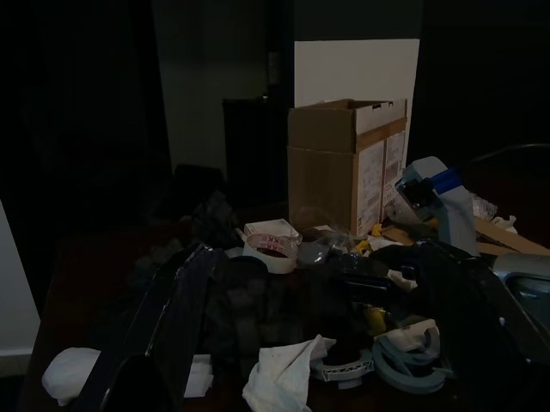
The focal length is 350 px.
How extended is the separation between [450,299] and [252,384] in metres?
0.23

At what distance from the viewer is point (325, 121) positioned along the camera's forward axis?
517 mm

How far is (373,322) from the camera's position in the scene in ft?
1.13

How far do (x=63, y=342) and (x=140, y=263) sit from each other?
0.366 feet

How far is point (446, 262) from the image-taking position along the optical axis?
0.09 metres

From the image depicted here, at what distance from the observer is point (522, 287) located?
0.27 meters

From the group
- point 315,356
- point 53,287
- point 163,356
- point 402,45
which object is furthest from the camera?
point 402,45

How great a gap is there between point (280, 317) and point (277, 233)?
236 millimetres

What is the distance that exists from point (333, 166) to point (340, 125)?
61mm

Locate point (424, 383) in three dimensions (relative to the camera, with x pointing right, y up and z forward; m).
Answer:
(0.115, -0.146, 0.288)

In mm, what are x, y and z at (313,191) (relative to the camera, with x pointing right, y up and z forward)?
(48, 22, 564)

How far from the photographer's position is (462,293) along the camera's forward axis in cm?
8.2

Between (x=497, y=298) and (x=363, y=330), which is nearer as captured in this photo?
(x=497, y=298)

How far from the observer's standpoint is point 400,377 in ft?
0.97

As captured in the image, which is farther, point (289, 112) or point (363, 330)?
point (289, 112)

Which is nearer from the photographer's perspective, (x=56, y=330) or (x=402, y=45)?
(x=56, y=330)

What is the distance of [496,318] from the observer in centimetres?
7.0

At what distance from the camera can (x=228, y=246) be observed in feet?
1.72

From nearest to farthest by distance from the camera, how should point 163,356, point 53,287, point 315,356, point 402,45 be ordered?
point 163,356 < point 315,356 < point 53,287 < point 402,45

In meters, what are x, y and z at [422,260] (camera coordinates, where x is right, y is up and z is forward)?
(0.042, -0.017, 0.106)

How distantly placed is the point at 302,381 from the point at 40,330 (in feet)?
0.96

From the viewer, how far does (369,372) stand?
0.31 metres

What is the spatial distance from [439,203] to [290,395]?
0.795 ft
